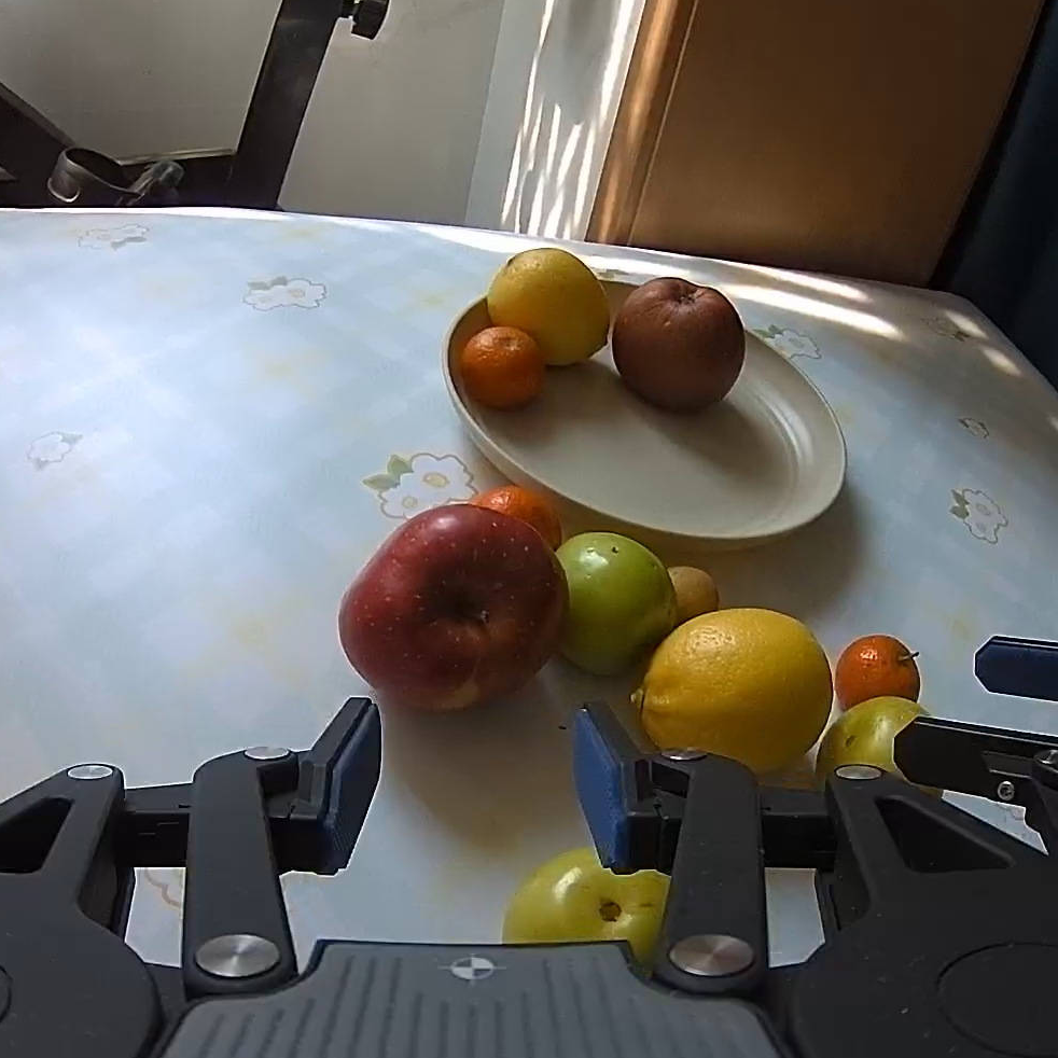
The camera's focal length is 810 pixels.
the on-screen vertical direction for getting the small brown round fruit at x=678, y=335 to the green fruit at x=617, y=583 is down
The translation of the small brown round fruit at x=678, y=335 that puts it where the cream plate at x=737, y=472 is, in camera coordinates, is 0.030 m to the right, 0.063 m down and 0.009 m forward.
